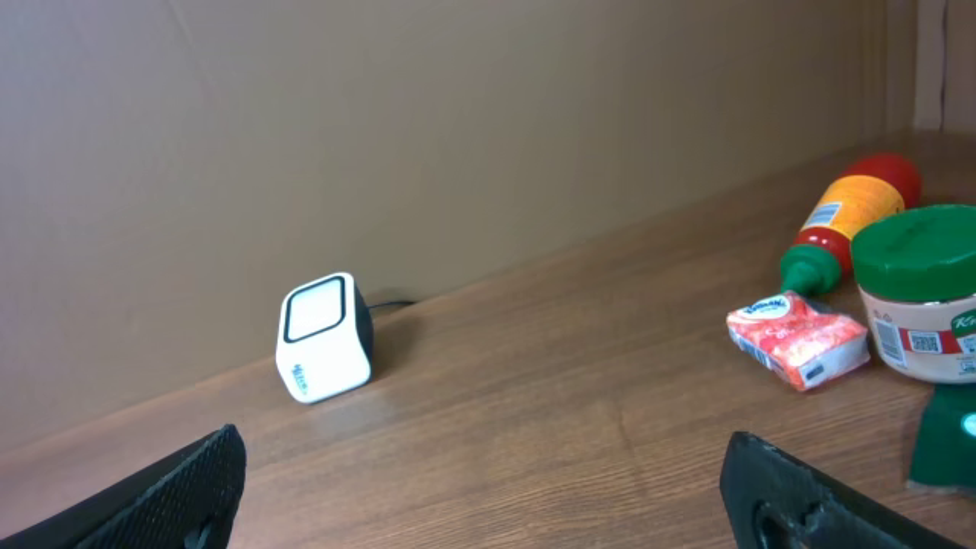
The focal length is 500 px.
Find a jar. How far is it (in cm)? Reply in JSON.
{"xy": [912, 252], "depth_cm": 26.8}
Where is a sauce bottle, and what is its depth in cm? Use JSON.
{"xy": [876, 191], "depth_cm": 40.4}
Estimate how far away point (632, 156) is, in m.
0.60
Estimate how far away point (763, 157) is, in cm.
61.2
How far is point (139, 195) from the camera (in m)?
0.57
